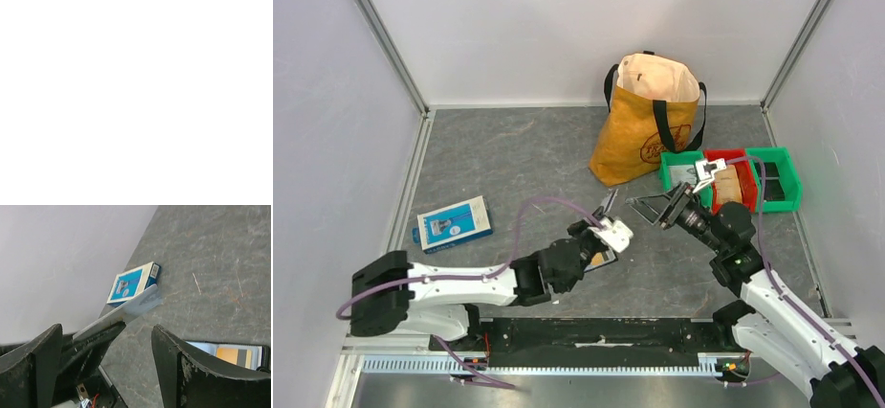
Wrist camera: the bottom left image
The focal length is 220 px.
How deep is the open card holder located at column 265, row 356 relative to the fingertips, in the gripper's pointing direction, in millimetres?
around 47 mm

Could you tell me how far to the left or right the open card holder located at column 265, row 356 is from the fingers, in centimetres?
21 cm right

